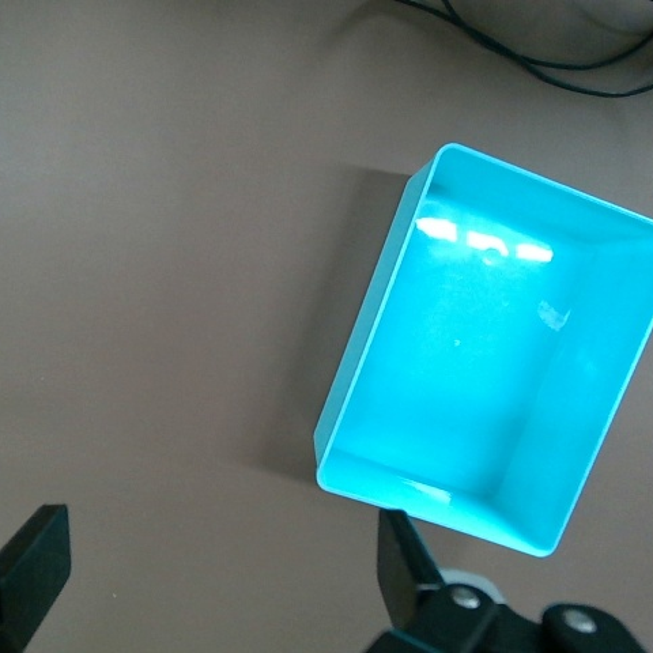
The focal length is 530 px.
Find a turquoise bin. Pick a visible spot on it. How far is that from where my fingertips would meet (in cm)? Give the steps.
Where the fingertips would meet: pixel (228, 520), depth: about 16.4 cm
Turquoise bin: pixel (518, 289), depth: about 55.7 cm
Ahead = object depth - fingertip depth = 55.7 - 16.4 = 39.3 cm
Right of the fingertips: about 28.3 cm
Down from the fingertips: about -10.2 cm
Total distance = sqrt(ahead^2 + right^2 + down^2) = sqrt(39.3^2 + 28.3^2 + (-10.2)^2) = 49.5 cm
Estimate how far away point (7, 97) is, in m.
0.51
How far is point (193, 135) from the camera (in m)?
0.52
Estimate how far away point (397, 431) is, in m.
0.57
